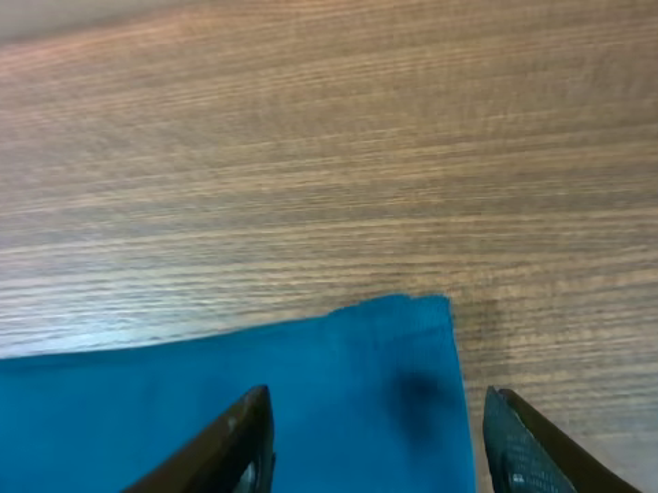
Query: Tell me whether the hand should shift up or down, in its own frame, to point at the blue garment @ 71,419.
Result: Down
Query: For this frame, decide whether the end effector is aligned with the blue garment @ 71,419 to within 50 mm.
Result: No
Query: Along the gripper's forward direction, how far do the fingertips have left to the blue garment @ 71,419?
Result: 37 mm
